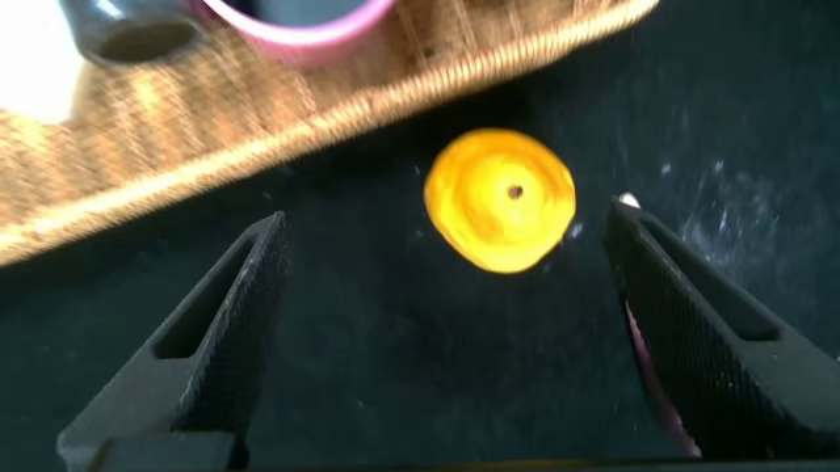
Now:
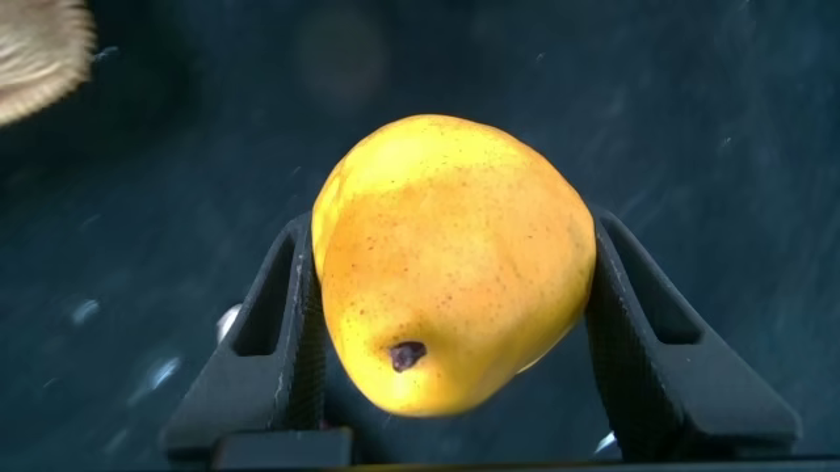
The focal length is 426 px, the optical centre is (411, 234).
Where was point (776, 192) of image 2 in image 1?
out of view
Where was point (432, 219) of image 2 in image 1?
out of view
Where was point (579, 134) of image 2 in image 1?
out of view
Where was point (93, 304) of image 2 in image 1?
hidden
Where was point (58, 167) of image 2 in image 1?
[553, 93]
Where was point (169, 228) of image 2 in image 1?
[600, 138]
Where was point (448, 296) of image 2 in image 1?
out of view
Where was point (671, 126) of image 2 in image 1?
out of view
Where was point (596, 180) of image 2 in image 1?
out of view
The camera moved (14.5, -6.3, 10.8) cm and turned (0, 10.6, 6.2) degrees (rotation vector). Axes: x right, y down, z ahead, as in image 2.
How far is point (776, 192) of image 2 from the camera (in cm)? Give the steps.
Match in image 1: out of view, so can't triangulate
Estimated depth ≈ 26.6 cm
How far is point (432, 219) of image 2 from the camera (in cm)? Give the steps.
Match in image 1: out of view, so can't triangulate
Estimated depth ≈ 8.8 cm
